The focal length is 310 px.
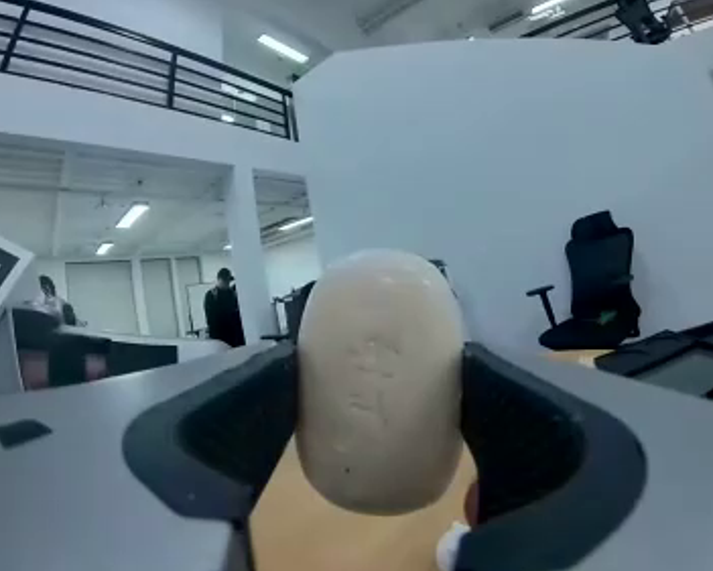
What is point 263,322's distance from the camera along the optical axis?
2.68 m

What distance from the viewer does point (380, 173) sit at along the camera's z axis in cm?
260.4

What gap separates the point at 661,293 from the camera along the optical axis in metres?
1.53

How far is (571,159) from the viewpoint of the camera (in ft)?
5.62

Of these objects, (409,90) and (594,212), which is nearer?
(594,212)

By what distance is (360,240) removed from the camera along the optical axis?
2830 millimetres

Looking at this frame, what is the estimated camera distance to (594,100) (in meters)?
1.52

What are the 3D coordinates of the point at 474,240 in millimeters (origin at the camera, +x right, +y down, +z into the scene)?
(896, -313, 2228)

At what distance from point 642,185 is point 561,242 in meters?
0.70

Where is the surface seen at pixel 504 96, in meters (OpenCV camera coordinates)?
(1.147, -1.402, 1.872)

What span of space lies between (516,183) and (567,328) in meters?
1.06

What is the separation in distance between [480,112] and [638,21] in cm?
297.9

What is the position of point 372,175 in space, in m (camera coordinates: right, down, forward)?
(0.139, -0.984, 2.655)

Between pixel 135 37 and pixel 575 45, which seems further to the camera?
pixel 135 37

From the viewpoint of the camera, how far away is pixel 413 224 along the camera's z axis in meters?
2.50

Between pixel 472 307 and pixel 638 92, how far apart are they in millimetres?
2045

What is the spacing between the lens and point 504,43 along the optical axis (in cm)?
176.1

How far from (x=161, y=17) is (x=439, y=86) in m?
3.11

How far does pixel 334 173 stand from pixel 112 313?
4923mm

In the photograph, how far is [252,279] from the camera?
2.67 m

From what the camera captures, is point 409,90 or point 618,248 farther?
point 409,90
